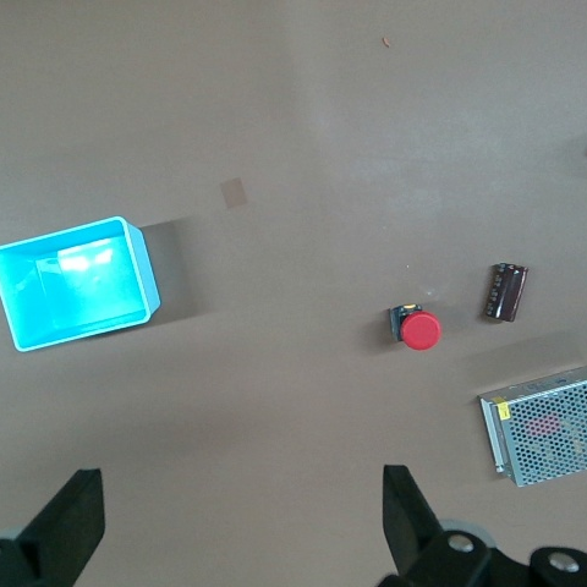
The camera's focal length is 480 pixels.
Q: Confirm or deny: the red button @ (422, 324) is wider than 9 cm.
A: No
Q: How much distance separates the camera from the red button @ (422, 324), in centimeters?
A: 46.1
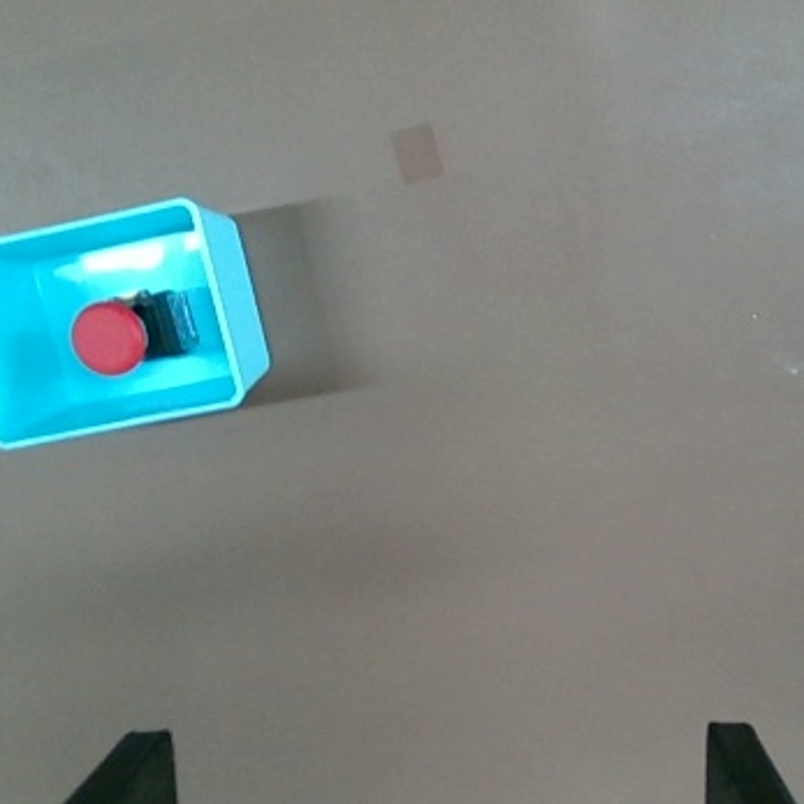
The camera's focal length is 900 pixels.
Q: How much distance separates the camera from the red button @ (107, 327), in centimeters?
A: 45.3
